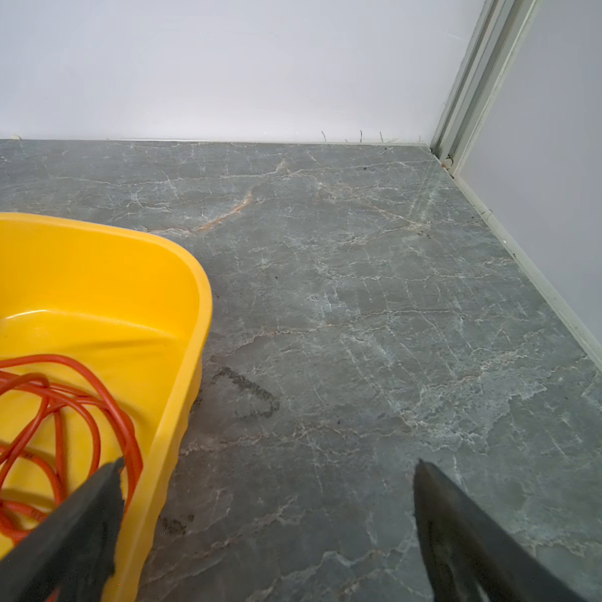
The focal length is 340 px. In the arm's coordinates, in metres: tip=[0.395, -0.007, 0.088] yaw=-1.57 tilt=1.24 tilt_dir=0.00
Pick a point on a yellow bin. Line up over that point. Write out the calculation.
Yellow bin: pixel (70, 223)
Going straight down, the gripper lands at: (259, 539)
Gap right in the picture ≈ -0.102 m
Gap up in the picture ≈ 0.119 m
Picture right, in the arm's axes = (cos(yaw), sin(yaw)) = (cos(-1.57), sin(-1.57)) = (0.001, -1.000)
Picture up, in the arm's axes = (-sin(yaw), cos(yaw)) = (1.000, 0.001)
Move = gap right × picture right + gap up × picture up = -0.102 × (0.001, -1.000) + 0.119 × (1.000, 0.001) = (0.119, 0.102) m
Goal = tip + move = (0.395, -0.007) + (0.119, 0.102) = (0.514, 0.095) m
Distance to move = √(0.119² + 0.102²) = 0.157 m
Already lined up (within 0.02 m)? 0.157 ≥ 0.02, so no
